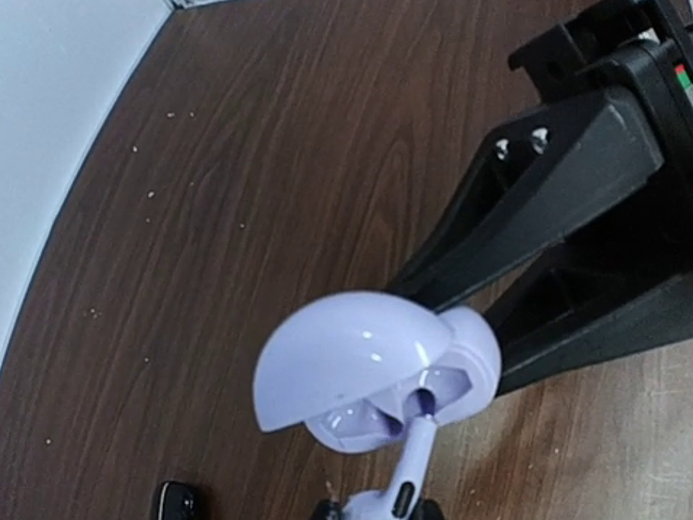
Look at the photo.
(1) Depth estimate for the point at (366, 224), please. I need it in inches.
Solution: 15.4 in
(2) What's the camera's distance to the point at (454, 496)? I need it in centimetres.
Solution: 28.8 cm
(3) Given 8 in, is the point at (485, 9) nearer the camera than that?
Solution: No
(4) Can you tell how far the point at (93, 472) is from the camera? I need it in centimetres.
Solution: 38.0 cm
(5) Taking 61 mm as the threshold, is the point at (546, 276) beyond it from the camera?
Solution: Yes
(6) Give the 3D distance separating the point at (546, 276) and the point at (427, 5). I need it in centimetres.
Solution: 44.6 cm
